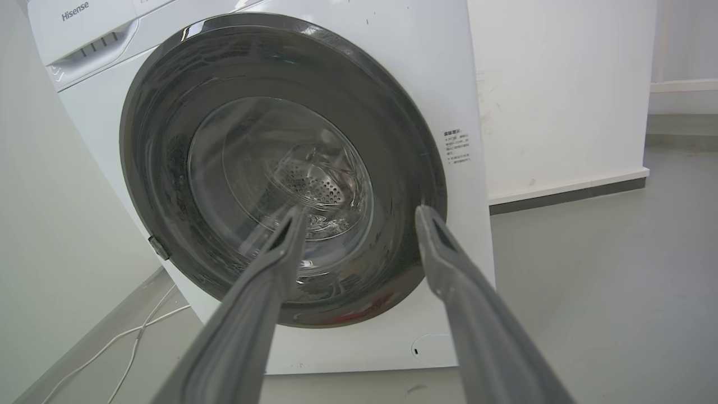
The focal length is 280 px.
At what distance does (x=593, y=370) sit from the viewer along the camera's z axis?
20.12 inches

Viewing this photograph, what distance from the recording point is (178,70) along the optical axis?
352 mm

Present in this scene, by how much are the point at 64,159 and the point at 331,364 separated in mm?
1277

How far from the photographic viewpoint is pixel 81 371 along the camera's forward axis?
0.935 metres

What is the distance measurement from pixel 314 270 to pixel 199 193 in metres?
0.241

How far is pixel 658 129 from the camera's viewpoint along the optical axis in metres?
1.190

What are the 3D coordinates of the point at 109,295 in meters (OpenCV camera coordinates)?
(-1.074, 0.419, 1.175)

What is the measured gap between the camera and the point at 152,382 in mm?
781

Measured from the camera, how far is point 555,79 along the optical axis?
0.817m

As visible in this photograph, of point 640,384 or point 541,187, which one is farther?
point 541,187

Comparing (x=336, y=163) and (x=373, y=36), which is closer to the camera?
(x=373, y=36)

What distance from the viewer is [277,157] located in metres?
0.458

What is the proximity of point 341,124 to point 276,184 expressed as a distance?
0.634 feet

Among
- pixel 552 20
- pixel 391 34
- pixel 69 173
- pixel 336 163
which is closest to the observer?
pixel 391 34

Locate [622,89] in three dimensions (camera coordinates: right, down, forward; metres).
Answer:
(0.810, -0.334, 0.800)

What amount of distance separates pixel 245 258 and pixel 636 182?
125.4 cm

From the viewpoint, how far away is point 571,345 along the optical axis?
0.565 metres

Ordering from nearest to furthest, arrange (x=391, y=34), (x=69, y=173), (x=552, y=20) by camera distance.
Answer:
1. (x=391, y=34)
2. (x=552, y=20)
3. (x=69, y=173)

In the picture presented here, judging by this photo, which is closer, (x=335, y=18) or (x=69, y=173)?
(x=335, y=18)

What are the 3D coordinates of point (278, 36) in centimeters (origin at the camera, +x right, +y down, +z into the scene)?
(-8.7, -18.4, 31.0)

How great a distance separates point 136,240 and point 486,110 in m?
1.583

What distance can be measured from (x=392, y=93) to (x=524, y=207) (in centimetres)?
93.4

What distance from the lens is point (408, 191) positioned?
365 mm
